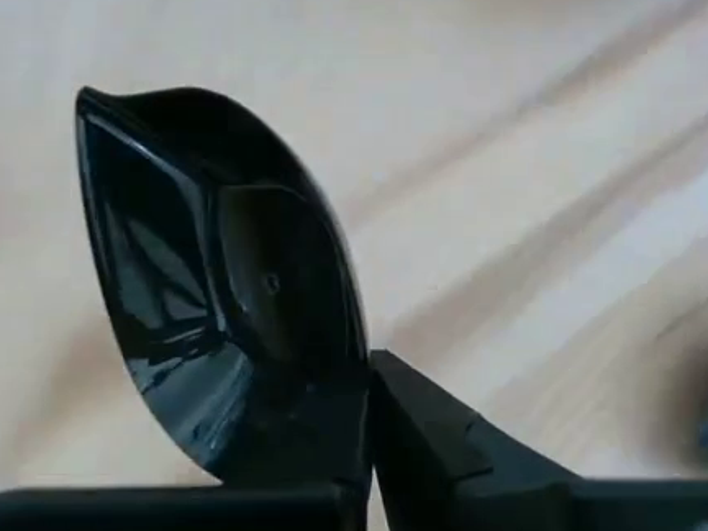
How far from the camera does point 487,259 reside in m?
0.210

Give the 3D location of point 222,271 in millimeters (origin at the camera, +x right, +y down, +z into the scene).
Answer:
(-28, 1, 110)

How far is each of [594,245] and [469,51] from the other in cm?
9.2

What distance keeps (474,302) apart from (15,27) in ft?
0.608

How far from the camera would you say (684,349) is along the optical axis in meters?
0.237

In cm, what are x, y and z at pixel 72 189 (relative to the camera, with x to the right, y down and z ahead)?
(-9.3, -2.5, 16.8)

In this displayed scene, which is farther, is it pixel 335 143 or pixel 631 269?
pixel 631 269

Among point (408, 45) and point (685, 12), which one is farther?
point (685, 12)

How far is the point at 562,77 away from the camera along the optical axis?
219mm

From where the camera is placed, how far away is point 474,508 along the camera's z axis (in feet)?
0.173

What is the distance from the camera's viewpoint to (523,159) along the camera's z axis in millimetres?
214

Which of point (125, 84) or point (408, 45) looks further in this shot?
point (408, 45)

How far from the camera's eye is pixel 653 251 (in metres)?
0.232

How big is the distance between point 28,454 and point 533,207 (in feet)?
0.666

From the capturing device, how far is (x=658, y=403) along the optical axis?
234 mm

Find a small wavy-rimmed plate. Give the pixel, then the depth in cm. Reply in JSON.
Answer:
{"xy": [217, 271], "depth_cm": 11.0}

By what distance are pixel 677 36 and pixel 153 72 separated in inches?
8.39

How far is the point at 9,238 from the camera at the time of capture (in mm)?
162
